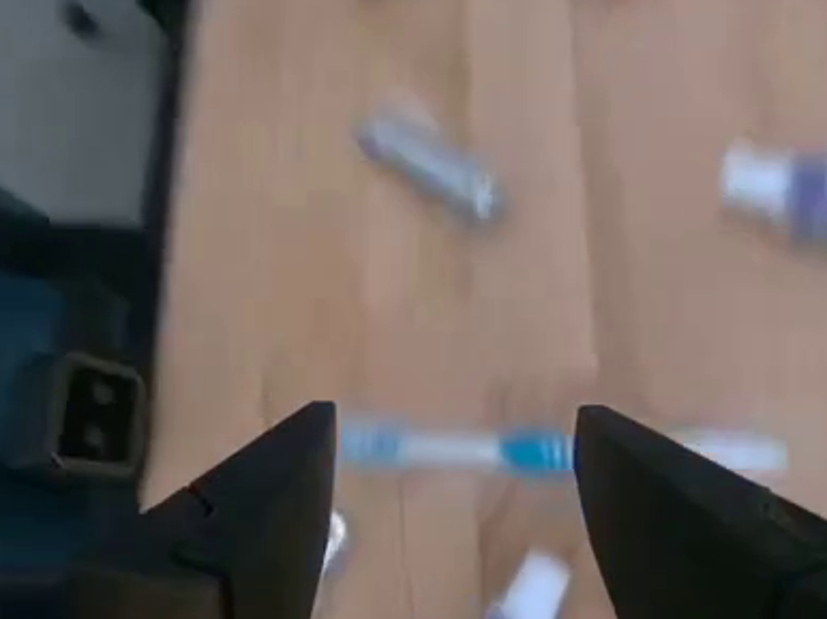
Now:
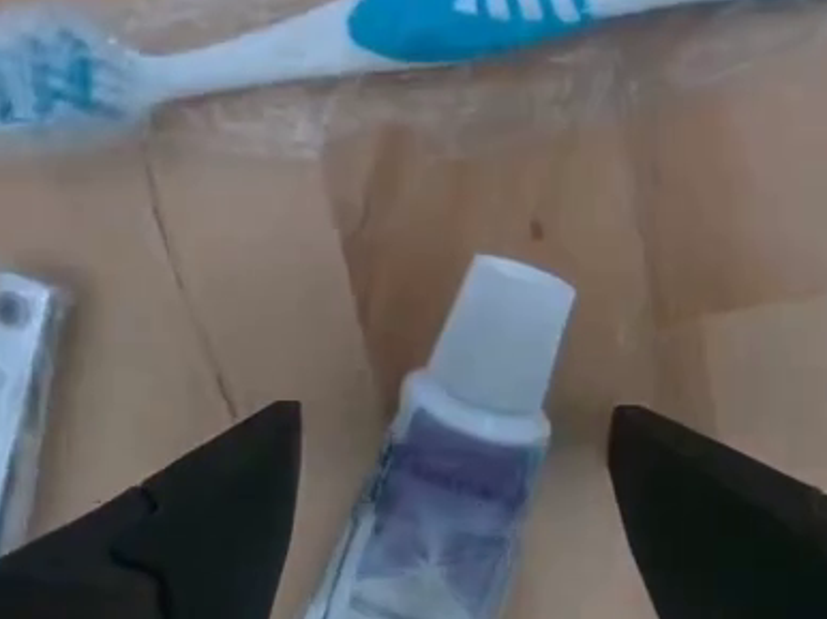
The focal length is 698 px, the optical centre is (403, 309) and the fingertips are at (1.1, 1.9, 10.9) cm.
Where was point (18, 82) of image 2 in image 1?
[367, 446]
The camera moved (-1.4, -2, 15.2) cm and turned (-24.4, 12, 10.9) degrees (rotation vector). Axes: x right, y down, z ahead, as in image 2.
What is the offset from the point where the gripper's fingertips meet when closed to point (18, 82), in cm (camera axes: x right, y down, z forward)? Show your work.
In image 1: (367, 446)
Lens distortion: small
Without the rotation = (367, 446) rotated by (24.4, -12, -10.9) degrees = (213, 164)
Disparity in x = 213 − 18 = 195 px
Pixels from centre = 213 − 403 = -190 px
Depth = (focal length × move right − pixels from centre × move ahead) ÷ disparity = (698 × (-1.4) − (-190) × 15.2) ÷ 195 = (-977.2 − (-2888)) ÷ 195 = 1910.8 ÷ 195 = 9.8 cm
Right of the camera = (x − centre x) × depth ÷ focal length = (18 − 403) × 9.8 ÷ 698 = -5.4 cm
Down from the camera = (y − centre y) × depth ÷ focal length = (82 − 309) × 9.8 ÷ 698 = -3.2 cm
From the fingertips = (right, down, depth) − fingertips = (-5.4, -3.2, 9.8) − (1.1, 1.9, 10.9) = (-6.5, -5.1, -1.1) cm
Would closing now pinch that exact spot? no
